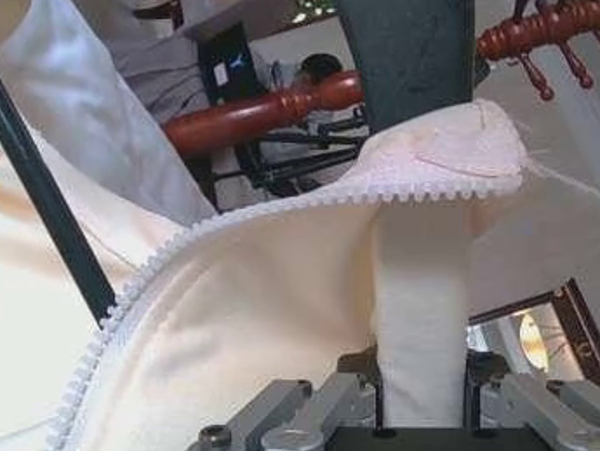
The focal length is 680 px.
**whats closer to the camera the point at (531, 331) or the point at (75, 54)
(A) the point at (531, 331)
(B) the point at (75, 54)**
B

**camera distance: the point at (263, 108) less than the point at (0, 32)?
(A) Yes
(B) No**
B

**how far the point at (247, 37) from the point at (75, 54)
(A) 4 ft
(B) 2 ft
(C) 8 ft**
C

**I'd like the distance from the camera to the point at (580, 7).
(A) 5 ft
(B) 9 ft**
A

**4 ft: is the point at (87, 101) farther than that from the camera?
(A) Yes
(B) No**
B

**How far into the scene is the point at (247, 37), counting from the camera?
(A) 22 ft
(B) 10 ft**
B

